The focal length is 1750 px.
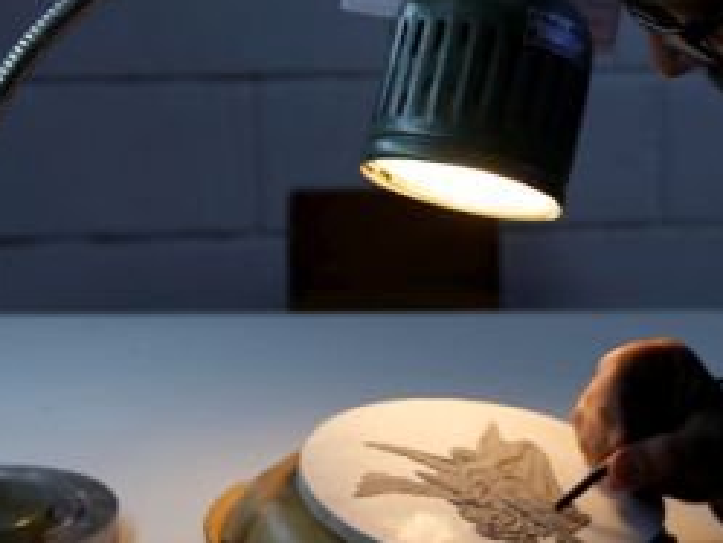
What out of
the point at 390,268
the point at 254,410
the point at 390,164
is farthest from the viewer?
the point at 390,268

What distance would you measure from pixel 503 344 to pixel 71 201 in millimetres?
898

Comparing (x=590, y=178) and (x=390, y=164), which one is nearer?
(x=390, y=164)

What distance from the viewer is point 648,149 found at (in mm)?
2411

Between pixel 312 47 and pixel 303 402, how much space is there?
0.88m

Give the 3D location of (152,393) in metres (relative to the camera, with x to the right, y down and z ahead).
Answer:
(-0.19, 0.11, 1.66)

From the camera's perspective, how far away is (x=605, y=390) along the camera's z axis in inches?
53.6

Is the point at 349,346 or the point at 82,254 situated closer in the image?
the point at 349,346

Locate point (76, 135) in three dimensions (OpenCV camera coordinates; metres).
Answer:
(-0.39, -0.19, 2.43)

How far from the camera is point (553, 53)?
1054 mm

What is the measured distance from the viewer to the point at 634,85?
7.83ft

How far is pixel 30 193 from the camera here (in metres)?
2.45

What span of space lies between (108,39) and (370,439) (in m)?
1.24

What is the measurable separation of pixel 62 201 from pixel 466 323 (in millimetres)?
823

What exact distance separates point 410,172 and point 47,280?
1.44m

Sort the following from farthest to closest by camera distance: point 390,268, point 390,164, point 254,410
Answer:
point 390,268 > point 254,410 > point 390,164

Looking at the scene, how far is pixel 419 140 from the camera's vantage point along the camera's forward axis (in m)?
1.06

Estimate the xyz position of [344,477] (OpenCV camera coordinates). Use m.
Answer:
(-0.01, 0.14, 1.22)

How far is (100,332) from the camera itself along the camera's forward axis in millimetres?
1850

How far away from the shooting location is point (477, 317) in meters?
1.85

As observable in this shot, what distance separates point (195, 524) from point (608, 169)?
120cm

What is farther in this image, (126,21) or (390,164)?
(126,21)

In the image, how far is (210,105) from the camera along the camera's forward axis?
7.92 feet
